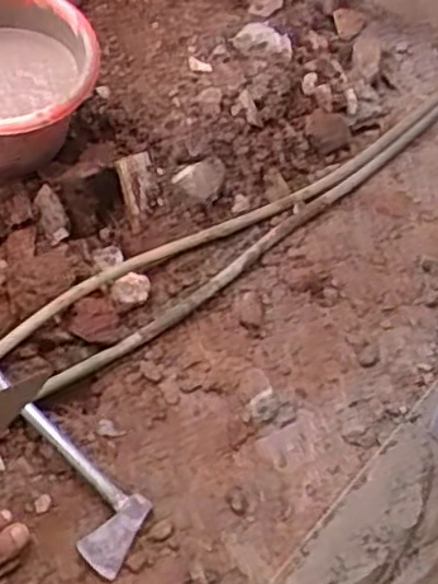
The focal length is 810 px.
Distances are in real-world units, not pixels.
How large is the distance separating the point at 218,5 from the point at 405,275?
0.552 meters

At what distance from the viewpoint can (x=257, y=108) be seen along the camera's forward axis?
48.63 inches

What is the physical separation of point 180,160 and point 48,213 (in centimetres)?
20.7

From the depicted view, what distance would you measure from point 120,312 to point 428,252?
0.461 metres

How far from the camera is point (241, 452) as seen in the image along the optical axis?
1031 millimetres

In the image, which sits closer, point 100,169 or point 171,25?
point 100,169

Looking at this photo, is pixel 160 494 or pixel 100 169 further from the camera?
pixel 100 169

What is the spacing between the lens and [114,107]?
1244 mm

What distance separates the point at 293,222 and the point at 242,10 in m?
0.393

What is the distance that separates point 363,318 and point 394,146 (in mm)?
334

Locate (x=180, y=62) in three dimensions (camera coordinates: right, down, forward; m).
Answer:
(-0.061, -0.361, 1.254)

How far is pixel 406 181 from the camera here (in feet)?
4.081

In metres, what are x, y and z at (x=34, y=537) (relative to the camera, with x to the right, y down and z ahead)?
(-0.215, 0.286, 0.963)

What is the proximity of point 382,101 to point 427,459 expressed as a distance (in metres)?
0.650

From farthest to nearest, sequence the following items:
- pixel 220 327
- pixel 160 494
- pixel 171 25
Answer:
pixel 171 25
pixel 220 327
pixel 160 494

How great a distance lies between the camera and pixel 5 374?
1.004 meters

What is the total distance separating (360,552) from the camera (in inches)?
35.47

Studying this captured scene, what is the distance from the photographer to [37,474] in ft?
3.310

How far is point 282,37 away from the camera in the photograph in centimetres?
127.5

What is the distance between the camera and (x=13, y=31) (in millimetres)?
1159

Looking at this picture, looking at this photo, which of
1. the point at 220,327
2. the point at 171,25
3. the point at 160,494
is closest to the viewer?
the point at 160,494

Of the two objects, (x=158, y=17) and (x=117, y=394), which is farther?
(x=158, y=17)

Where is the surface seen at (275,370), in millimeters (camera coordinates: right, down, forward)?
(75, 104, 1086)
